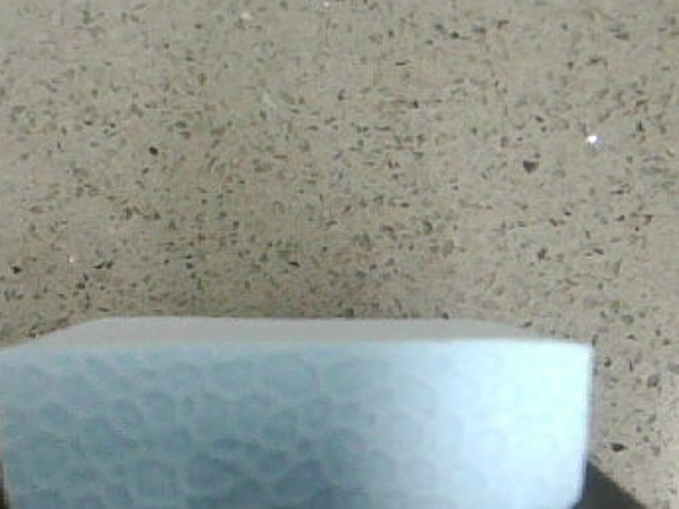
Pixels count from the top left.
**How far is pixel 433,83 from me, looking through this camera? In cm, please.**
It's about 24.1 cm away.

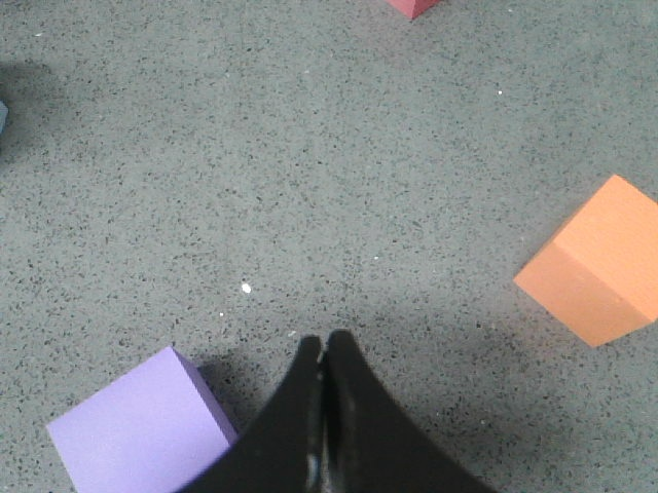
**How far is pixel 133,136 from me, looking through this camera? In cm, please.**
It's about 35.5 cm away.

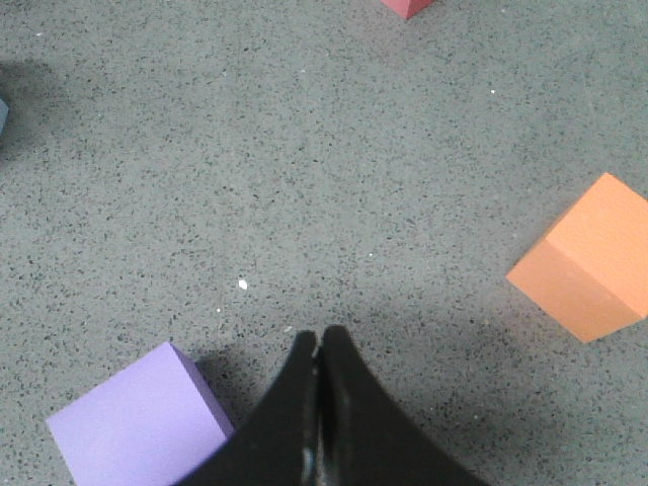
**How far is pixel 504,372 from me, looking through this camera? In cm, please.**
It's about 29.5 cm away.

